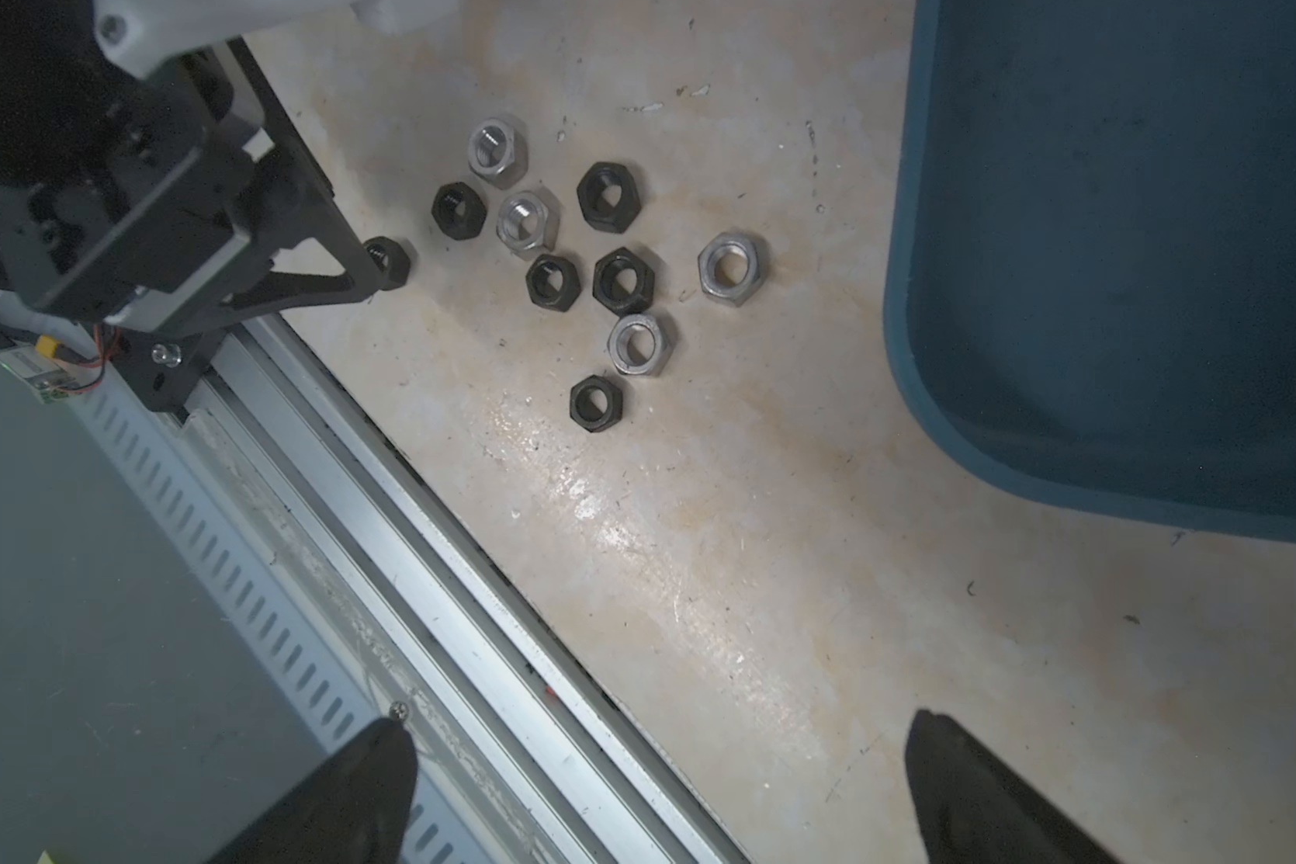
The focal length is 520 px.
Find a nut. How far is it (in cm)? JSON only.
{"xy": [608, 196], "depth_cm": 22.9}
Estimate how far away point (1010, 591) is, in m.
0.192
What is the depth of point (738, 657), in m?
0.220
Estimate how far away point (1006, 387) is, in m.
0.188
